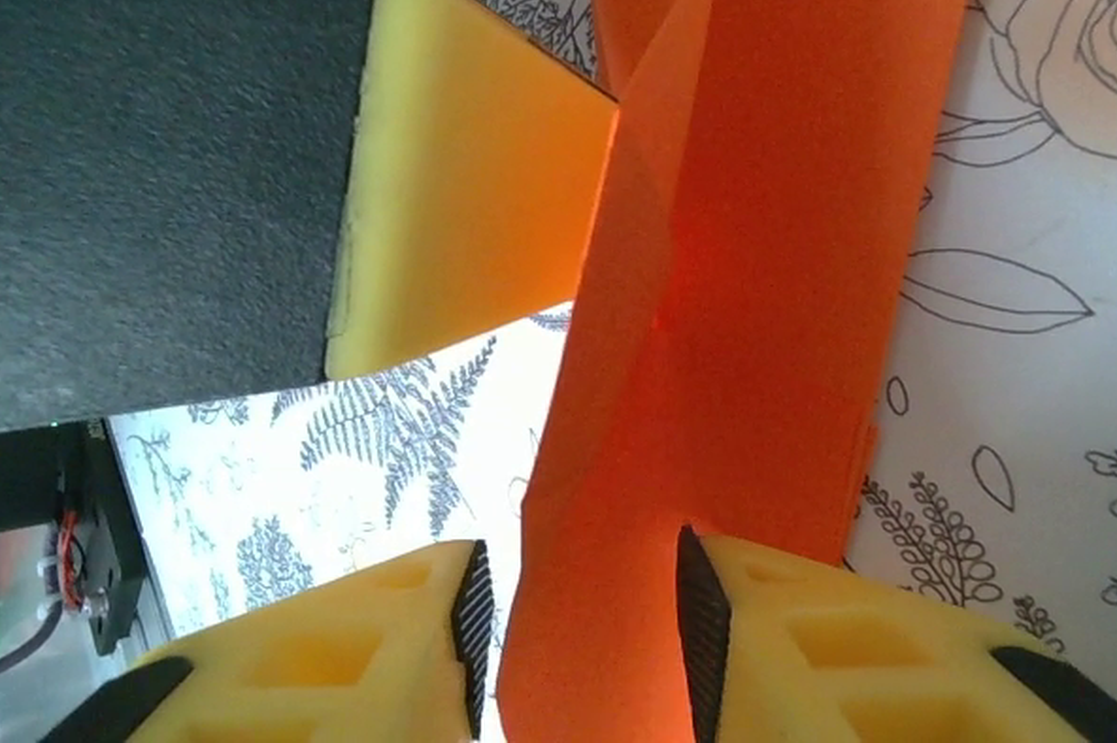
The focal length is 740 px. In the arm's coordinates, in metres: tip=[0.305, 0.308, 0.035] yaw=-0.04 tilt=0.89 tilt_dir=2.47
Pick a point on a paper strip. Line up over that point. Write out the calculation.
Paper strip: pixel (799, 215)
Going straight down, the gripper lands at: (642, 550)
Gap right in the image ≈ 0.021 m
Gap up in the image ≈ 0.044 m
Image right, in the arm's axes = (cos(yaw), sin(yaw)) = (cos(-0.04), sin(-0.04)) = (0.999, -0.040)
Image up, in the arm's axes = (-sin(yaw), cos(yaw)) = (0.040, 0.999)
Move = gap right × image right + gap up × image up = 0.021 × (0.999, -0.040) + 0.044 × (0.040, 0.999) = (0.023, 0.043) m
New position = tip + move = (0.305, 0.308) + (0.023, 0.043) = (0.328, 0.351) m
Length of the move = √(0.023² + 0.043²) = 0.049 m
Already lined up (within 0.02 m)? 0.049 ≥ 0.02, so no
